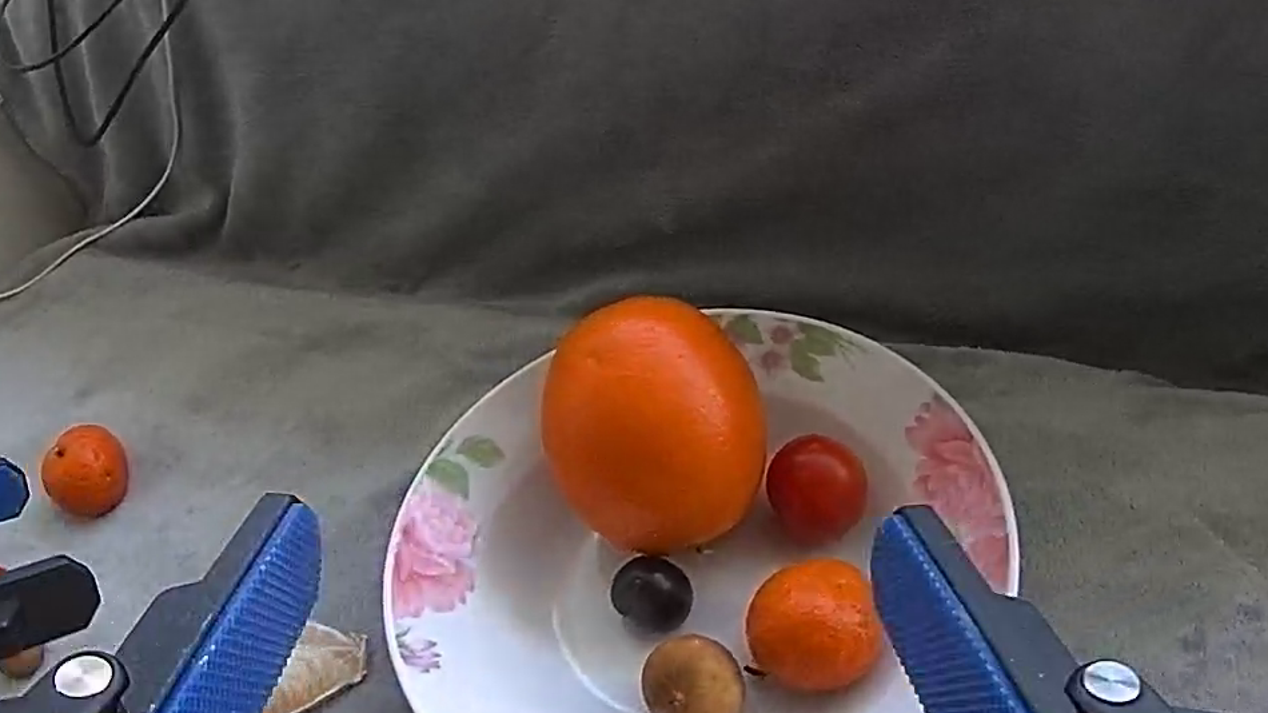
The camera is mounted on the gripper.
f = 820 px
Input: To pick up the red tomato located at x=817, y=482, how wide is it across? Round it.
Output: 1 inch
